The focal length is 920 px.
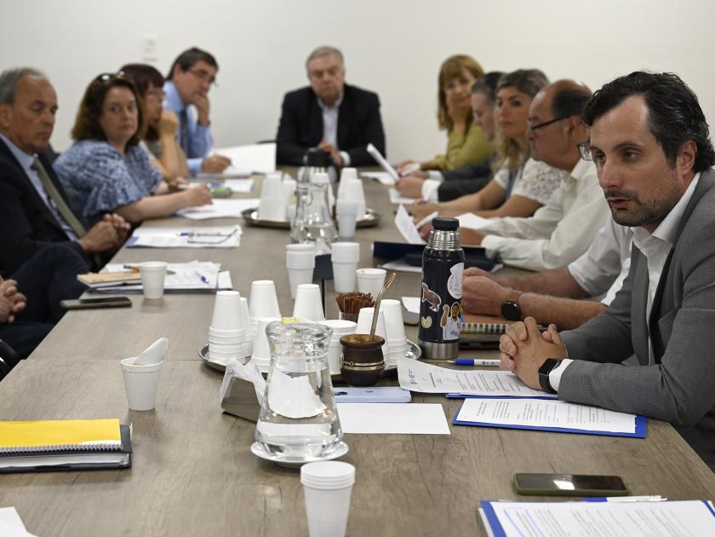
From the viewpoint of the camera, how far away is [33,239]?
3444mm

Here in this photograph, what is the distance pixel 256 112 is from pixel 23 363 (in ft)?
18.3

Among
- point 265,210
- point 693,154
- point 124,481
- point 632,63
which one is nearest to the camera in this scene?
point 124,481

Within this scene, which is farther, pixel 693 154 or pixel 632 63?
pixel 632 63

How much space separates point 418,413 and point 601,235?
4.15ft

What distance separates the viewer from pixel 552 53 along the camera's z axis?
6820 mm

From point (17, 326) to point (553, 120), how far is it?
1.83m

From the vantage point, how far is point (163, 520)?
3.75 ft

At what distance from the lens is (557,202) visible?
336 cm

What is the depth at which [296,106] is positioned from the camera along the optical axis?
6396 millimetres

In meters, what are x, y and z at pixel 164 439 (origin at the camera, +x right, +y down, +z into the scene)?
(-0.29, 0.26, 1.40)

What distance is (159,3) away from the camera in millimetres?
6869

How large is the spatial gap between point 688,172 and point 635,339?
1.19ft

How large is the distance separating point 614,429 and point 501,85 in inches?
99.3

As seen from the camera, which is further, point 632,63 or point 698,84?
point 632,63

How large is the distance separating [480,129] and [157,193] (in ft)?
6.30

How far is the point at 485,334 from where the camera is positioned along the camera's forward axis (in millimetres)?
2061

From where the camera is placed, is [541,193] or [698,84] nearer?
[541,193]

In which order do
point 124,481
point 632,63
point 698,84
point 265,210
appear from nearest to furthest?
point 124,481 → point 265,210 → point 698,84 → point 632,63

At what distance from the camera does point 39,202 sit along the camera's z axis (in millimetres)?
3518

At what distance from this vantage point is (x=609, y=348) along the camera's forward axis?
2.00 m

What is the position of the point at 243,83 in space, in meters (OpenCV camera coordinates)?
(-0.88, -1.42, 7.10)

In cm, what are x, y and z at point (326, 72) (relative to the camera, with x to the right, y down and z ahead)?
(-21, -130, 615)
